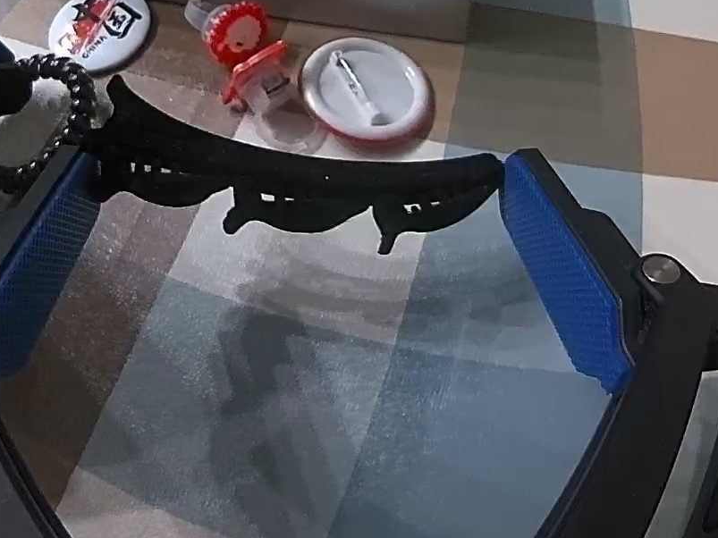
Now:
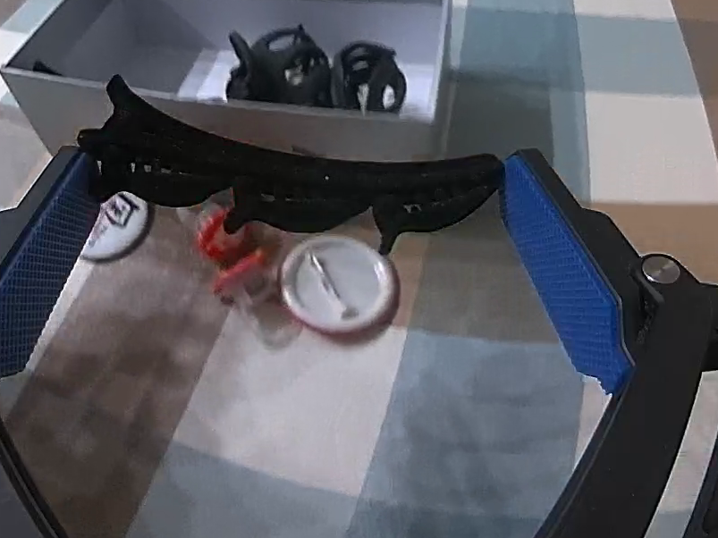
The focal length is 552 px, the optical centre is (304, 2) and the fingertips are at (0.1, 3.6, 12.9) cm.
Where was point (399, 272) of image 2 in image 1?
[434, 81]
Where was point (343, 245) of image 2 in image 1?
[371, 45]
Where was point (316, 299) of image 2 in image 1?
[343, 103]
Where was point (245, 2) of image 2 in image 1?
out of view
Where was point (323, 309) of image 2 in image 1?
[351, 113]
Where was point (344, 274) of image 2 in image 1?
[374, 79]
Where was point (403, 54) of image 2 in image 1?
out of view
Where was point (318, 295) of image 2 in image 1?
[345, 98]
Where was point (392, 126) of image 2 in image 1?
out of view
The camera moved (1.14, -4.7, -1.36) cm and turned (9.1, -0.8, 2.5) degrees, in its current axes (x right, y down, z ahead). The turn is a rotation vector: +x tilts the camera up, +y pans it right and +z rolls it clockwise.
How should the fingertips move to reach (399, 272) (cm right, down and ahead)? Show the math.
Match in image 1: (434, 81)
Lens distortion: too large to triangulate
Depth ≈ 18.2 cm
Right of the camera ≈ 3.5 cm
Down from the camera ≈ 9.9 cm
Offset = (right, down, depth) - fingertips = (3.5, 9.9, 18.2) - (0.1, 3.6, 12.9) = (3.4, 6.3, 5.3) cm
If I closed now, would that point be between the fingertips? no
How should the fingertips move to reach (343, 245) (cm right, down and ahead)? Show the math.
Match in image 1: (371, 45)
Lens distortion: too large to triangulate
Depth ≈ 18.9 cm
Right of the camera ≈ 1.5 cm
Down from the camera ≈ 9.0 cm
Offset = (right, down, depth) - fingertips = (1.5, 9.0, 18.9) - (0.1, 3.6, 12.9) = (1.4, 5.4, 6.0) cm
If I closed now, would that point be between the fingertips? no
